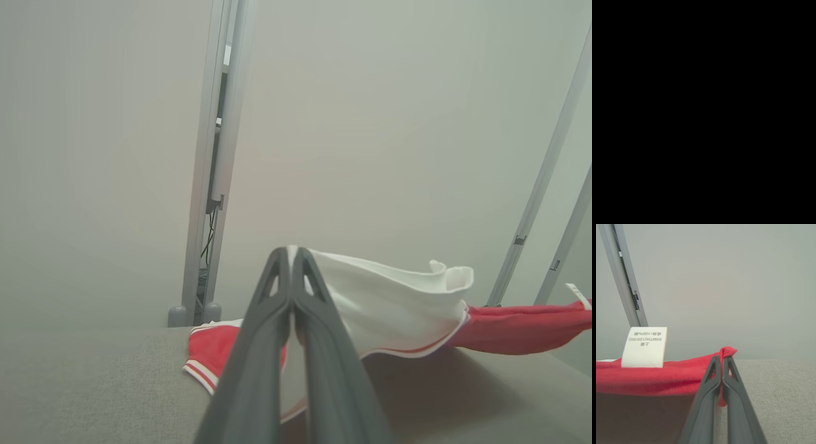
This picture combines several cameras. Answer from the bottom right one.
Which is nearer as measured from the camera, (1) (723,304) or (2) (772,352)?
(1) (723,304)

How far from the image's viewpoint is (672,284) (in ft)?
1.939

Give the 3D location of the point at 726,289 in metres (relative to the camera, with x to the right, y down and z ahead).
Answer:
(0.075, -0.165, 0.571)

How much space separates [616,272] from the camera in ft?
1.938

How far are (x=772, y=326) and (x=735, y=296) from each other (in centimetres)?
19.8

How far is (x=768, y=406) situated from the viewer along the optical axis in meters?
0.232

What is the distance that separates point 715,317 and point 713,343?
121mm

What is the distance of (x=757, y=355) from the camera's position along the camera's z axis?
66.4 cm

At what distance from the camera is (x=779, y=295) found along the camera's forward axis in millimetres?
552

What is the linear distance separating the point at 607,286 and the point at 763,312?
23.75 inches

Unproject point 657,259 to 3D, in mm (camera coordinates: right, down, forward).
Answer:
(-167, -261, 562)

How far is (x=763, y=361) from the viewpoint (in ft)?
1.218

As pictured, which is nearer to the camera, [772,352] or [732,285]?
[732,285]

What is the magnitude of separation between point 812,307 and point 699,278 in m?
0.445

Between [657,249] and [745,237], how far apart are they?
0.976ft

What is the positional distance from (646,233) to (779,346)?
0.650 m

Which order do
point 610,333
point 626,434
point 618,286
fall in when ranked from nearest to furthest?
1. point 626,434
2. point 618,286
3. point 610,333

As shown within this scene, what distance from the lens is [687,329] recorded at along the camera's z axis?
0.658 meters

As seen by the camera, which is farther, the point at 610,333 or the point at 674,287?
the point at 610,333

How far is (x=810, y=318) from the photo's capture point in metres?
0.570

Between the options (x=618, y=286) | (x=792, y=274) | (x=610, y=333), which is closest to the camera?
(x=792, y=274)

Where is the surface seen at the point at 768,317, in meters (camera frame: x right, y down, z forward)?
(0.251, -0.066, 0.591)

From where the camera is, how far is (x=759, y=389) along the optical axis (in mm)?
270
